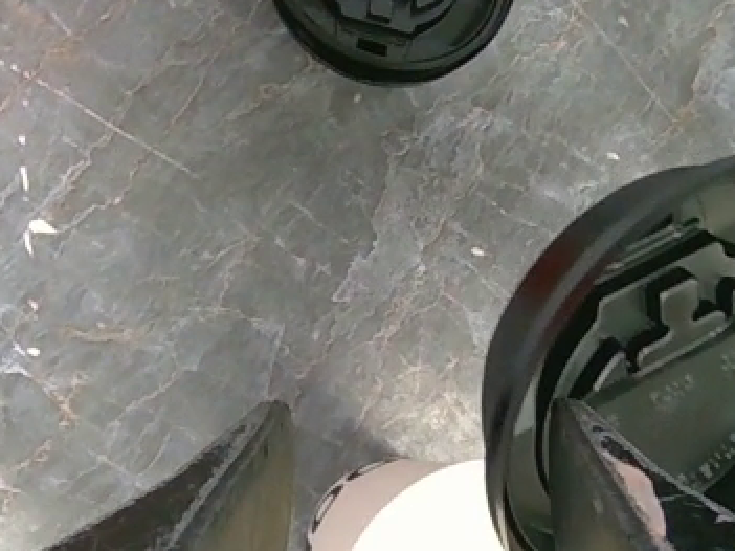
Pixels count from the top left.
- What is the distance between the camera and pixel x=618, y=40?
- It's 0.375 metres away.
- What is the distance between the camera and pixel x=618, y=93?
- It's 0.373 metres away.
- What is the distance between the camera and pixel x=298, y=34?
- It's 0.315 metres away.
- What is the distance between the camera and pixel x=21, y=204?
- It's 0.315 metres away.
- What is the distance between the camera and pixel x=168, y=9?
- It's 0.332 metres away.
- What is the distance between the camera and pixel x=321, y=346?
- It's 0.336 metres away.
